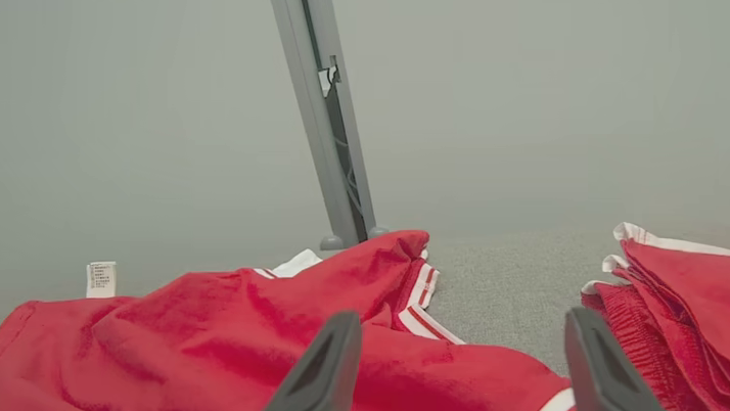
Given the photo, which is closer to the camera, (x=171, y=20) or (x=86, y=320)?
(x=86, y=320)

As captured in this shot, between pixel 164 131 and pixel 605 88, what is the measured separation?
0.622m

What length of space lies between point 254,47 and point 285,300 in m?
0.465

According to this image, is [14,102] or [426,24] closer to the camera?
[426,24]

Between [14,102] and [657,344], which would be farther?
[14,102]

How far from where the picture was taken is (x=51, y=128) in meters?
0.803

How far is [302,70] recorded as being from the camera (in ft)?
2.421

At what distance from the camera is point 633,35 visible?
2.168 ft

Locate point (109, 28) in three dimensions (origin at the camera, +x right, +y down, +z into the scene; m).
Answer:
(-0.318, -0.221, 0.739)

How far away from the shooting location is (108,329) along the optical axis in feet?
1.065

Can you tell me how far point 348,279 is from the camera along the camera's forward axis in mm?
354

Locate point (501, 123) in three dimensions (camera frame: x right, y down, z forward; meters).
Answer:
(0.196, -0.120, 0.732)

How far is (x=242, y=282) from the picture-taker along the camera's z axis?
15.94 inches

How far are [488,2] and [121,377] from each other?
596 millimetres

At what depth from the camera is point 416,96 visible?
737 millimetres

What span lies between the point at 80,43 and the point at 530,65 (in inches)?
23.19

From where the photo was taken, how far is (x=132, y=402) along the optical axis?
288 millimetres
